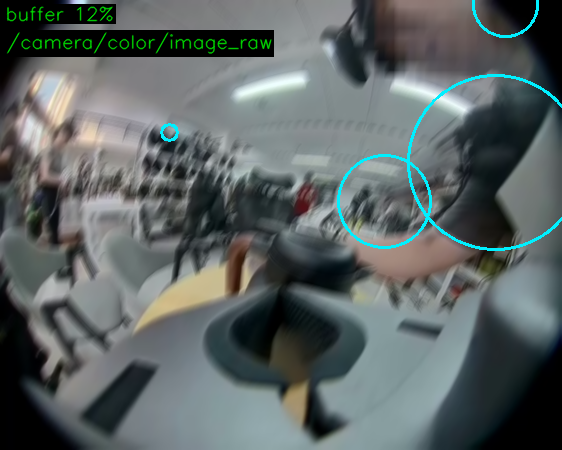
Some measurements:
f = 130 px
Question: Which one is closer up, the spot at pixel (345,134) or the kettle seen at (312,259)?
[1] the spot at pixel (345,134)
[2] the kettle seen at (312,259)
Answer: 2

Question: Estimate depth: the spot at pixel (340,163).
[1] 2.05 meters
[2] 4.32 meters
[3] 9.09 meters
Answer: 2

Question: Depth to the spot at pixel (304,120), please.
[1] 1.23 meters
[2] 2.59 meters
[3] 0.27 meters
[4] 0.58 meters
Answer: 2

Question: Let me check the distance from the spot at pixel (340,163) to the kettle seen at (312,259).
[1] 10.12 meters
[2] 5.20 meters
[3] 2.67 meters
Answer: 2

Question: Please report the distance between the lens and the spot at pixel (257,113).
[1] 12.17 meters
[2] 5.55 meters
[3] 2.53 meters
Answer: 3

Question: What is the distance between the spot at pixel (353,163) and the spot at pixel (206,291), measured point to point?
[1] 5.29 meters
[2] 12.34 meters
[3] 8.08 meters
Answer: 1

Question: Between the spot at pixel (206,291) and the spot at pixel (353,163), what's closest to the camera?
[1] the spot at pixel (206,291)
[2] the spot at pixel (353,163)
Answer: 1

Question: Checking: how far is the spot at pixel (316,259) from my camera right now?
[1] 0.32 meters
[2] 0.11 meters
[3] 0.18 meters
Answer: 2

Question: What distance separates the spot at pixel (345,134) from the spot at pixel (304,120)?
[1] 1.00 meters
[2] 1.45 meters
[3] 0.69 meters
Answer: 1

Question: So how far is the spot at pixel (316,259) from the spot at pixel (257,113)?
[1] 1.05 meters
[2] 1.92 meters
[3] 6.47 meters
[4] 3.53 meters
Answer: 4

